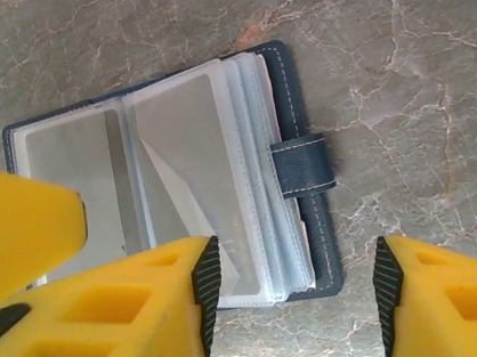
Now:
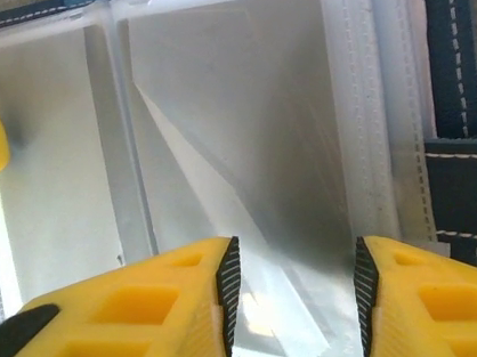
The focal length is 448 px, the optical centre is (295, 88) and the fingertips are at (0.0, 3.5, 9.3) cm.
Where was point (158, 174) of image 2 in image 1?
[150, 187]
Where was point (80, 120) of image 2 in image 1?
[99, 166]
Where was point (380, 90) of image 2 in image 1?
[249, 123]
